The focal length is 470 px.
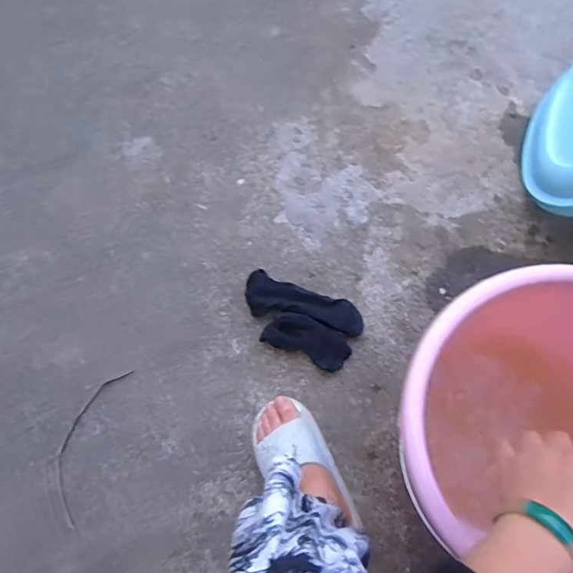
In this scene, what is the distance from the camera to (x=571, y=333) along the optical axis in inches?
23.36

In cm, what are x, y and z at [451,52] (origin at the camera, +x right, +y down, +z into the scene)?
(31.9, -45.0, 90.9)

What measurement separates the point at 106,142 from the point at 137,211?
5.92 inches

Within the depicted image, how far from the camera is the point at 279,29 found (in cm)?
93.9

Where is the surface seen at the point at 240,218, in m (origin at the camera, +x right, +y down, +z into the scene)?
(-0.081, -0.121, 0.841)

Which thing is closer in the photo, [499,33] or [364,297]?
[364,297]

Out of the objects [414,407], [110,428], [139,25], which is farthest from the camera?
[139,25]

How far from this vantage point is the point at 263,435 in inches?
27.70

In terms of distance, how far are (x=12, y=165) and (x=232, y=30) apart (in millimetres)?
488

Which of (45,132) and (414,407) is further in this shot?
(45,132)

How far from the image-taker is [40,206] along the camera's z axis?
33.92 inches

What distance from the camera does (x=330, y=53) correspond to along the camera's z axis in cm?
92.8

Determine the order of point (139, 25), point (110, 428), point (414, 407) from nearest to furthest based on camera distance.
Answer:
1. point (414, 407)
2. point (110, 428)
3. point (139, 25)

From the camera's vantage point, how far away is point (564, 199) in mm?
732

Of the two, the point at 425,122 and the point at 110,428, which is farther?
the point at 425,122

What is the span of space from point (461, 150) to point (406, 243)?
20.1cm

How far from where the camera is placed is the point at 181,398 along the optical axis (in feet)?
2.49

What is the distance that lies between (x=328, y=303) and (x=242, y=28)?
585 millimetres

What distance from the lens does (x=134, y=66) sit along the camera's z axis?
0.93 m

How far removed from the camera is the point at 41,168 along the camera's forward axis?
0.88m

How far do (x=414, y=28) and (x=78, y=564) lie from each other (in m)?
1.10

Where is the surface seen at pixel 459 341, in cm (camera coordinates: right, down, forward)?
(24.3, 7.8, 64.2)

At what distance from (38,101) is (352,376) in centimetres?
77.8
